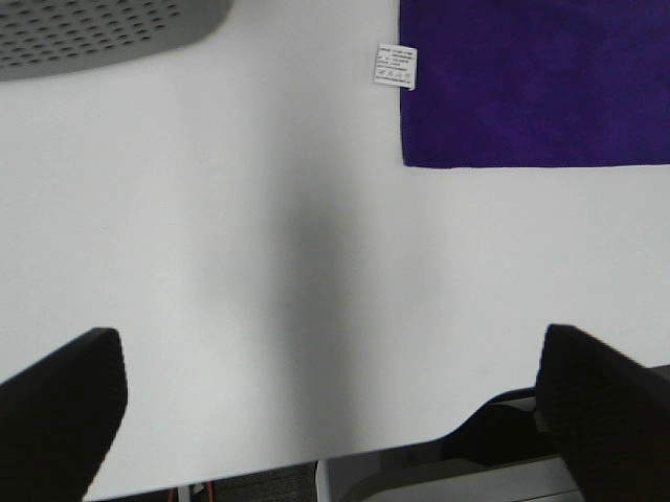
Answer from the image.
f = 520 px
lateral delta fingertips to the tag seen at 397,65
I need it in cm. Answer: right: 4.7
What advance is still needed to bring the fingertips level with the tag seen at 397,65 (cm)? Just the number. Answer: 26.5
